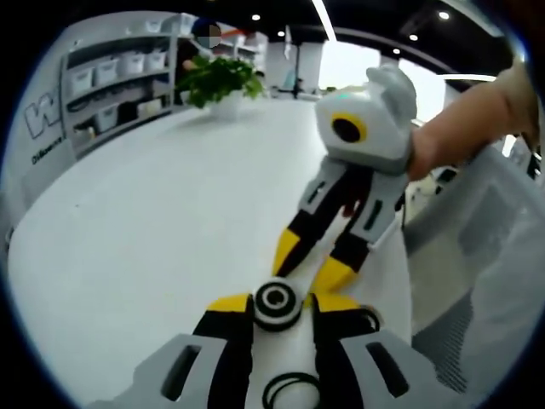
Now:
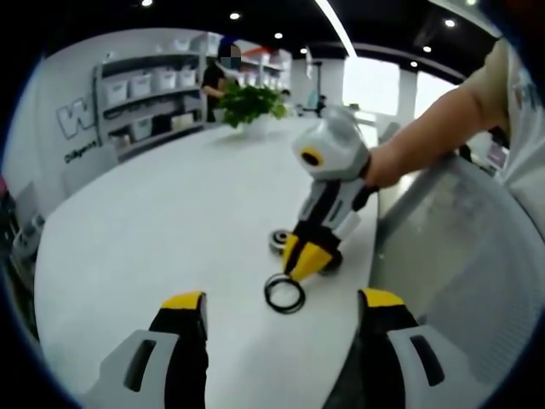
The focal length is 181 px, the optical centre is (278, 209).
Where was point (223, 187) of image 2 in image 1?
[177, 188]
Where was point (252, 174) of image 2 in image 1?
[218, 165]
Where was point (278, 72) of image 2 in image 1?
[253, 54]
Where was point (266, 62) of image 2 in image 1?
[241, 44]
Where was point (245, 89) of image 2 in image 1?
[214, 63]
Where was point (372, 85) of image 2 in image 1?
[351, 69]
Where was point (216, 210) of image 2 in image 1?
[164, 230]
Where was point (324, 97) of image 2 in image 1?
[301, 79]
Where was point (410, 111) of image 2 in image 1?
hidden
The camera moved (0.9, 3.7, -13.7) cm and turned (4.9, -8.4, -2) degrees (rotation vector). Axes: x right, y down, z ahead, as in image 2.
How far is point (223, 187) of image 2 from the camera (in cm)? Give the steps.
Same point in image 1: (177, 188)
Lens distortion: too large to triangulate
Estimated depth ≈ 43.1 cm
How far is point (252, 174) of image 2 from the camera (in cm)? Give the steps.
Same point in image 1: (218, 165)
Lens distortion: small
With the camera's turn undone = (218, 165) rotated by (-4.9, 8.4, 2) degrees = (248, 181)
Disparity in y = 181 - 174 = 7 px, too small to triangulate
Estimated depth ≈ 49.3 cm
